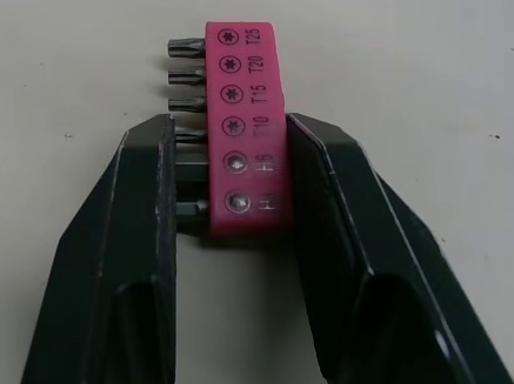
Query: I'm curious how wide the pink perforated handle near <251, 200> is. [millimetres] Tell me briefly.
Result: Maybe 15 millimetres.
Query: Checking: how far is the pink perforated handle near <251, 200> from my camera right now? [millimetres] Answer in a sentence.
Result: Its depth is about 84 millimetres.
